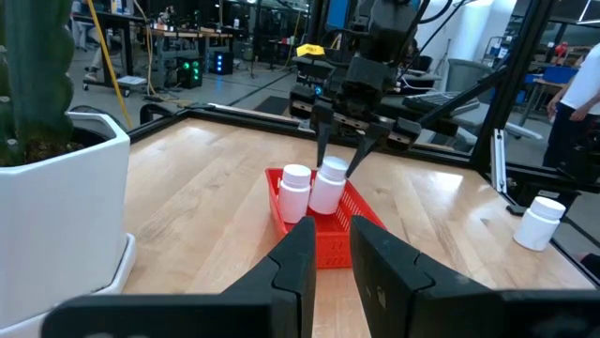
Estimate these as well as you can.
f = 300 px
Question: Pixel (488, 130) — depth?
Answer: 27.1 in

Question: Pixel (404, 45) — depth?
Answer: 15.0 in

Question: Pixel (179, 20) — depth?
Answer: 134.3 in

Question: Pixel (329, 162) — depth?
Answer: 15.5 in

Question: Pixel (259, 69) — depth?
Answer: 175.8 in

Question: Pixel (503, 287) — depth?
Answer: 14.0 in

